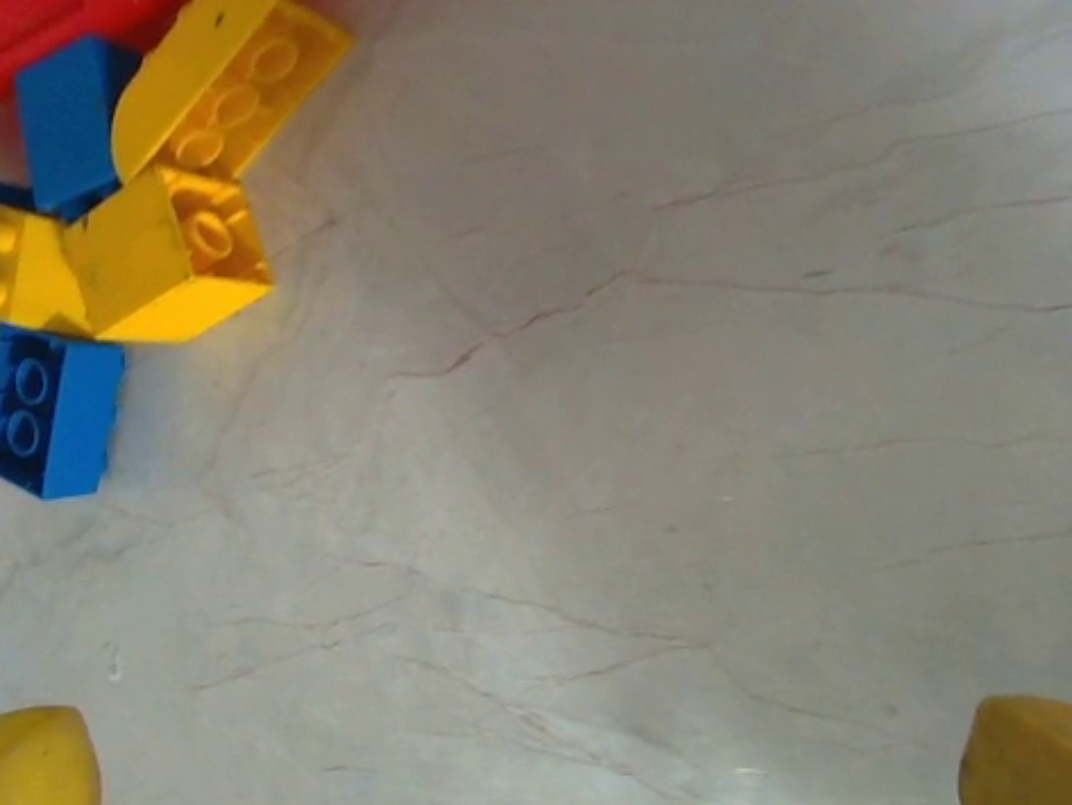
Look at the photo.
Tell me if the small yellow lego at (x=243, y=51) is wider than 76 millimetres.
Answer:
No.
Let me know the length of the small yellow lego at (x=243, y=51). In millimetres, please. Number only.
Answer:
60
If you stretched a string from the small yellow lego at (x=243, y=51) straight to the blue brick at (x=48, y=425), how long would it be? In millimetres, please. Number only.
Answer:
127
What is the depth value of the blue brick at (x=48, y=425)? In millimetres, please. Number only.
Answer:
263
